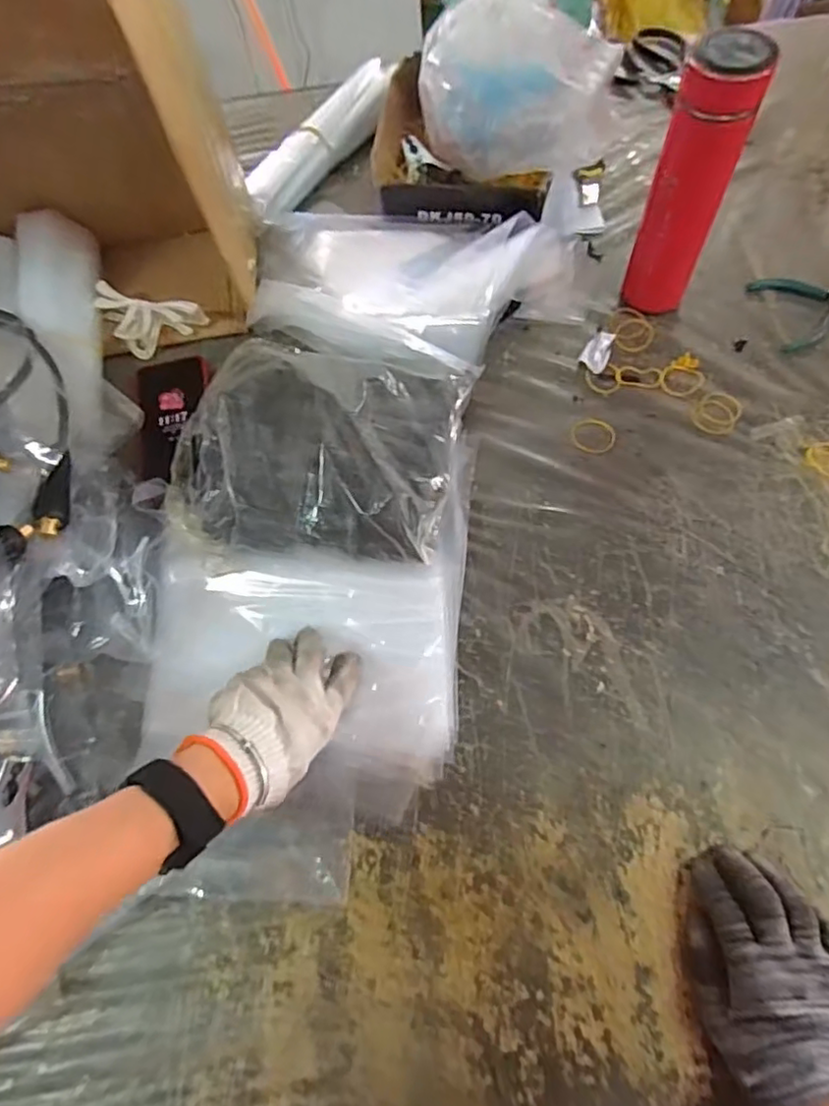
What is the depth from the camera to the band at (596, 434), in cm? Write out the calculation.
Opposite edges: (570, 437), (616, 437)
True size across the line of sight ≈ 4.5 cm
Apparent size = 616 − 570 = 46 px
Focal length ≈ 620 px
Depth = focal length × true size / apparent size = 620 × 4.5 / 46 = 60.7 cm
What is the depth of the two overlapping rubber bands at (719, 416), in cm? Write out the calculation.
Opposite edges: (690, 413), (742, 413)
True size across the line of sight ≈ 5.1 cm
Apparent size = 742 − 690 = 52 px
Depth = focal length × true size / apparent size = 620 × 5.1 / 52 = 60.8 cm
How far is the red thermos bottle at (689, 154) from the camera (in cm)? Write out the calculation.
Opposite edges: (748, 27), (633, 309)
True size across the line of sight ≈ 28.0 cm
Apparent size = √((748 − 633)² + (309 − 27)²) = 305 px
Depth = focal length × true size / apparent size = 620 × 28.0 / 305 = 56.9 cm
